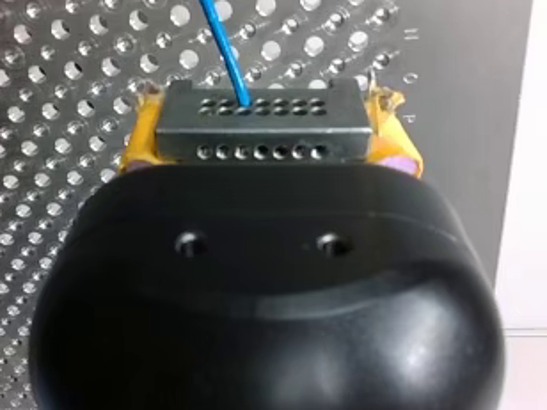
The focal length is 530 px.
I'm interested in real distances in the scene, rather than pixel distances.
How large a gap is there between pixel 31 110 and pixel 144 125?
15.7cm

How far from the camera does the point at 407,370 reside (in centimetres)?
8.2

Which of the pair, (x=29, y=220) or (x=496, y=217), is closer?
(x=496, y=217)

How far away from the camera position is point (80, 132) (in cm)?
28.4

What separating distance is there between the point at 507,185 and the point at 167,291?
9.51 inches

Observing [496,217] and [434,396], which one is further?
[496,217]

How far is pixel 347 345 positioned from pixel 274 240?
0.022 m

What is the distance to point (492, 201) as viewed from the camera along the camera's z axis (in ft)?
0.938

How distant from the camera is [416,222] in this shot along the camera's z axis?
9.7 centimetres

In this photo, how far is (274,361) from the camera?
0.078 metres

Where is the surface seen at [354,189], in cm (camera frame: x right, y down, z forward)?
(1.5, -0.3, 10.3)

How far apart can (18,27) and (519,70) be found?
0.238m

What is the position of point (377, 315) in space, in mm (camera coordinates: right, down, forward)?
(16, 17, 82)

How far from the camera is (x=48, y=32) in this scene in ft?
0.841

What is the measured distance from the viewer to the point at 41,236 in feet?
1.068

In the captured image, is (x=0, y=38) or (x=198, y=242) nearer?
(x=198, y=242)

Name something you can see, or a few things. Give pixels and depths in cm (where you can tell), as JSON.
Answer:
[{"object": "blue cable", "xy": [226, 48]}, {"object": "grey connector", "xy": [263, 128], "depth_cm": 14.2}]

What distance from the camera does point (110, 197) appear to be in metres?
0.104
